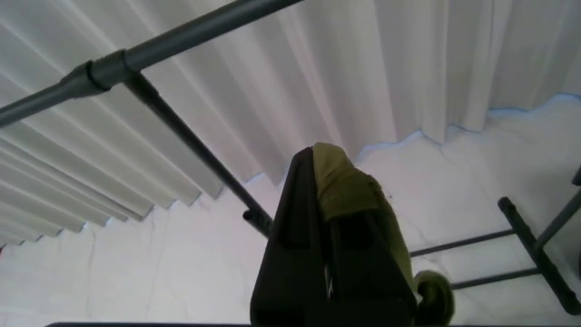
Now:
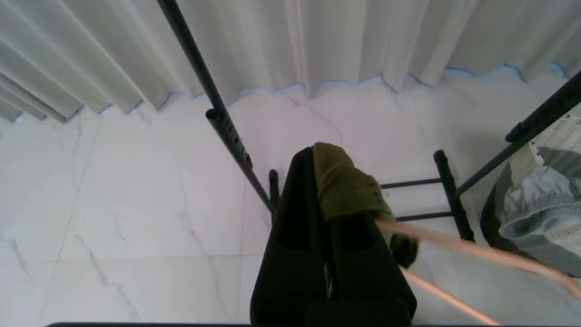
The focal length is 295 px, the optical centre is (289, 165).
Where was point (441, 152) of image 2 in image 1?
[506, 199]
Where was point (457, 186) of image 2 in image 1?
[537, 236]
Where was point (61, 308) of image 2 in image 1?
out of view
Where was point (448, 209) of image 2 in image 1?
[531, 265]
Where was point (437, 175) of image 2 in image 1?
[507, 226]
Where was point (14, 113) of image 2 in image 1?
[104, 219]
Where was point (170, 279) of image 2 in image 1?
out of view
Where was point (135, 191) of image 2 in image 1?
[201, 278]
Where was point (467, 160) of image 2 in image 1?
[541, 205]
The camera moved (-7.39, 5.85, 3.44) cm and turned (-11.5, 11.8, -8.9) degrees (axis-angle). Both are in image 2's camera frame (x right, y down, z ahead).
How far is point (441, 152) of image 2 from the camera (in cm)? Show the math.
Same point in image 1: (506, 199)
Lens distortion: small
With the camera's turn undone = (506, 199) rotated by (11.5, -11.8, 8.9) degrees = (420, 164)
Disparity in x = 420 - 441 = -21 px
Pixels from centre = 420 - 289 = 131 px
Depth = (focal length · move right - pixels from centre · move ahead) / disparity = (295 · (-7.39) - 131 · 3.44) / (-21) = (-2180.05 - 450.64) / (-21) = -2630.69 / (-21) = 125.3 cm
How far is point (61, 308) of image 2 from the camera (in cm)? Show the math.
Same point in image 1: out of view, so can't triangulate
Depth by eye ≈ 116.1 cm
